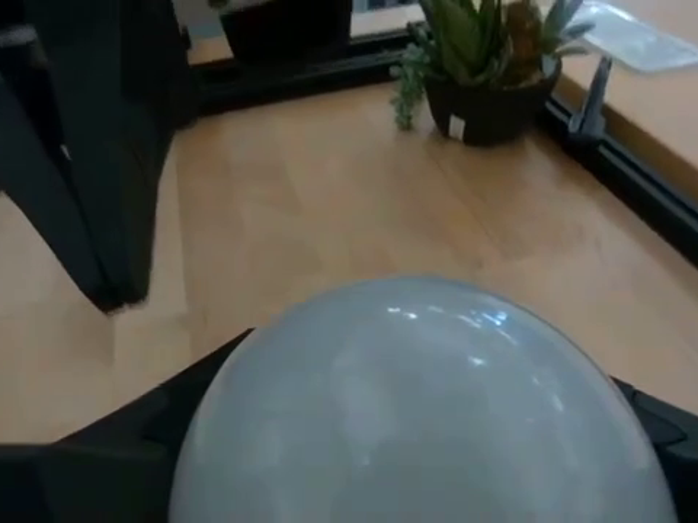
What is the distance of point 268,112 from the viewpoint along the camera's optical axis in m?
0.439

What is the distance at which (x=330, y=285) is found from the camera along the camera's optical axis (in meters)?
0.289

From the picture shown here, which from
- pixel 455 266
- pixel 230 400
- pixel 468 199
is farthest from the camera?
pixel 468 199

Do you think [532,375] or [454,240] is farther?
[454,240]

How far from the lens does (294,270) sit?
0.299 metres

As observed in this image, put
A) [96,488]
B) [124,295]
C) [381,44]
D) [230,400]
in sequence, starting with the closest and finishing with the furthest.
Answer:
[96,488]
[230,400]
[124,295]
[381,44]

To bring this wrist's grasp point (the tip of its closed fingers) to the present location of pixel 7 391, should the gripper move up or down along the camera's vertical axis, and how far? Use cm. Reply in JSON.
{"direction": "down", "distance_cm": 5.1}

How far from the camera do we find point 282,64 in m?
0.161

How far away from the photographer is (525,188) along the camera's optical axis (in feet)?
1.138

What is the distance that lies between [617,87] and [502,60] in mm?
192

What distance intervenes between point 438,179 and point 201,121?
0.748 feet

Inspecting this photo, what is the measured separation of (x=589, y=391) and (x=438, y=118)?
345 mm

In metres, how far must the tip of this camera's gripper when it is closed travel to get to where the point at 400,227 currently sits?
0.220

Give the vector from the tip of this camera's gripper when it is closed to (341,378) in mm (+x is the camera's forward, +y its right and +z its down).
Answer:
(-48, -8, -3)

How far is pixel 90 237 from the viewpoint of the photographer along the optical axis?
0.087 metres

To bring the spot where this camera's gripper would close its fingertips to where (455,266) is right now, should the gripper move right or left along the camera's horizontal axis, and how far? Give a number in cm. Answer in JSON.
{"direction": "right", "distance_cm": 5.9}

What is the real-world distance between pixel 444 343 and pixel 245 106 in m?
0.427

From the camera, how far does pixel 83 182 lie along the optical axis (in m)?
0.090

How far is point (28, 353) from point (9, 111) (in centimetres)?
22.3

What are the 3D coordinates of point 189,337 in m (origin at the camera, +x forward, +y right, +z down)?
(0.265, -0.091, 0.044)

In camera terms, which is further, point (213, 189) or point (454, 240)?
point (213, 189)

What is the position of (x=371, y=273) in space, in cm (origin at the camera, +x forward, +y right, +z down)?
(29.5, 1.4, 0.8)

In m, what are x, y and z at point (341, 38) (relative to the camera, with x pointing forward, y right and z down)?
(0.158, -0.003, -0.075)

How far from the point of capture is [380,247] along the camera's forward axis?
1.020 feet

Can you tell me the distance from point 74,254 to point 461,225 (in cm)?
27.0

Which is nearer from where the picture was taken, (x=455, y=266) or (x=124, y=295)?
(x=124, y=295)

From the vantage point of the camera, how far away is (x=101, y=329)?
27.1 centimetres
